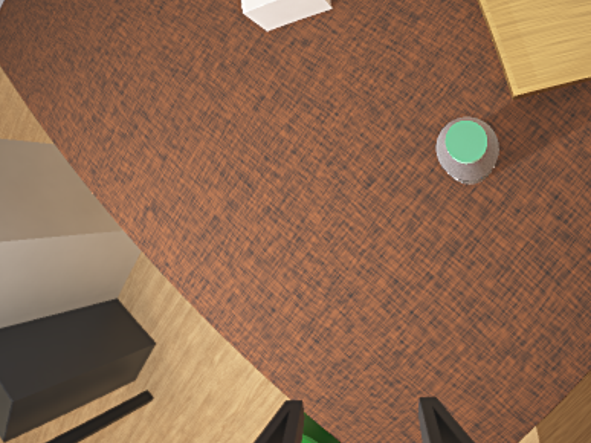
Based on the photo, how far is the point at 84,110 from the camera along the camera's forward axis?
2.032 ft

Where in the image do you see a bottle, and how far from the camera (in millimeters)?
[468, 150], 289 millimeters

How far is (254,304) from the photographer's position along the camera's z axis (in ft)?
1.68

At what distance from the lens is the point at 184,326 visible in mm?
1667

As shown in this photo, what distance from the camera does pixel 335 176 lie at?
46.5 centimetres

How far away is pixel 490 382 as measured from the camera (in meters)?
0.41

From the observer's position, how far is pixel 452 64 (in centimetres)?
41.1

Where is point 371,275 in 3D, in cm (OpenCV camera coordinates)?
(7.9, 5.6, 45.4)

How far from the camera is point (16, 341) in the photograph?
4.139ft

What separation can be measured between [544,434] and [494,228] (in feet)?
2.41

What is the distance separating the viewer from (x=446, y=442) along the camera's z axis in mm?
95

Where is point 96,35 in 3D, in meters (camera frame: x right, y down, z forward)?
(-0.318, -0.285, 0.610)

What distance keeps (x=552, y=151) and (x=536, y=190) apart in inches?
1.63

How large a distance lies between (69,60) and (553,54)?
0.69 meters
